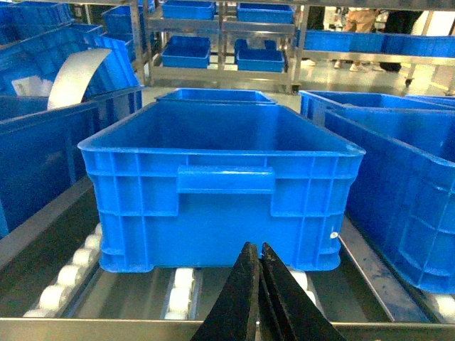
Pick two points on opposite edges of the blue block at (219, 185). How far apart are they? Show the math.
Actual span: about 28.5 cm
Edge pixels: (94, 187), (349, 184)
Span in pixels = sqrt((349 - 94)^2 + (187 - 184)^2) = 255 px
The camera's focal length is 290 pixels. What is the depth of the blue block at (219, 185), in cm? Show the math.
Depth = focal length * actual span / span in pixels = 290 * 28.5 / 255 = 32.4 cm
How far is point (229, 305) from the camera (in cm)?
6.9
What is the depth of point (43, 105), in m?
0.653
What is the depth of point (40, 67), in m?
0.679
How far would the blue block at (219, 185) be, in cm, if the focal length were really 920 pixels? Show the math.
Depth = focal length * actual span / span in pixels = 920 * 28.5 / 255 = 102.8 cm
